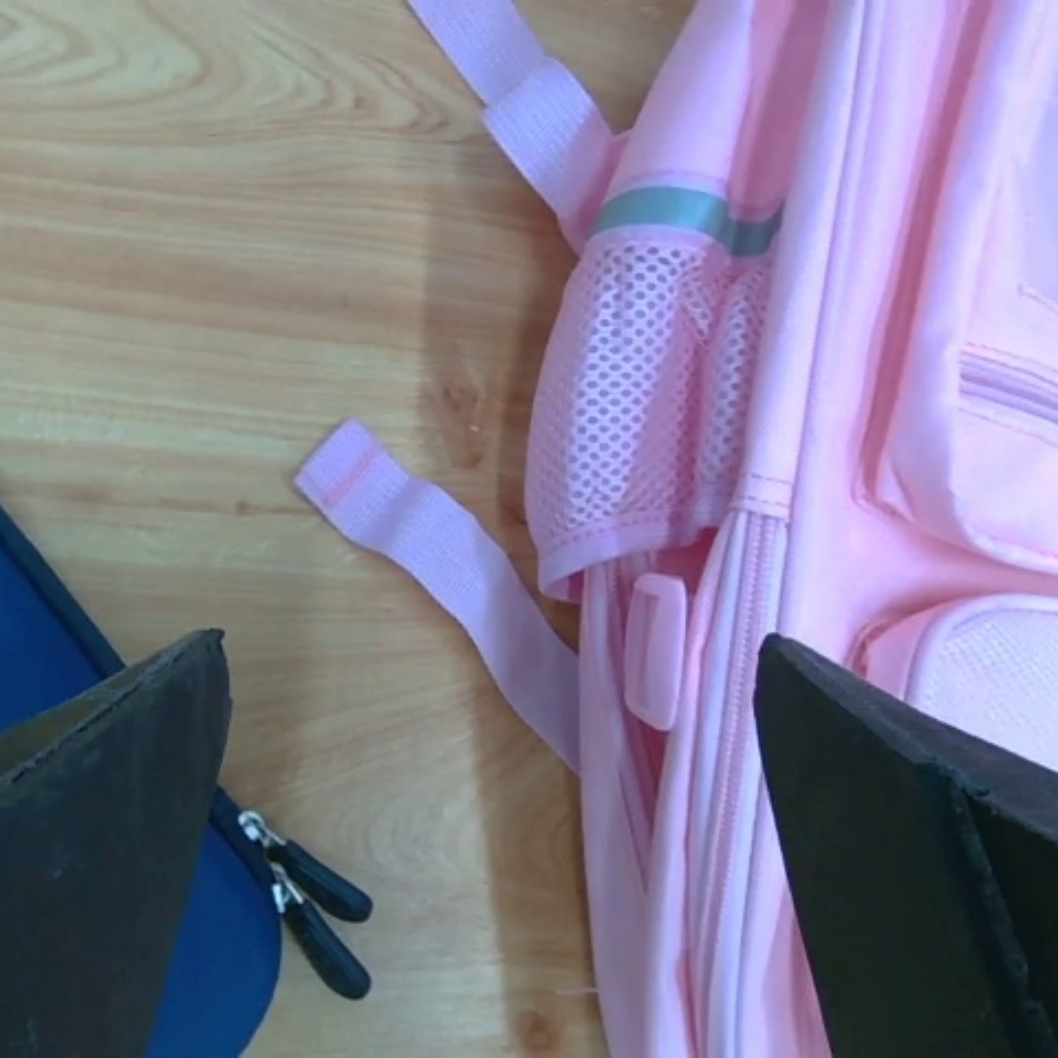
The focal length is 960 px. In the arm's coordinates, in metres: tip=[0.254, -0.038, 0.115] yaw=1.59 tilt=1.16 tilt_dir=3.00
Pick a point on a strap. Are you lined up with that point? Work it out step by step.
Strap: pixel (428, 541)
Where the gripper would land if lowered vertically: (342, 697)
Offset right in the image ≈ 0.020 m
Offset up in the image ≈ 0.043 m
Image right, in the arm's axes = (cos(yaw), sin(yaw)) = (cos(1.59), sin(1.59)) = (-0.019, 1.000)
Image up, in the arm's axes = (-sin(yaw), cos(yaw)) = (-1.000, -0.019)
Move = offset right × image right + offset up × image up = 0.020 × (-0.019, 1.000) + 0.043 × (-1.000, -0.019) = (-0.043, 0.019) m
Goal = tip + move = (0.254, -0.038) + (-0.043, 0.019) = (0.211, -0.019) m
Distance to move = √((-0.043)² + 0.019²) = 0.047 m
Lined up (within 0.02 m)? 0.047 ≥ 0.02, so no
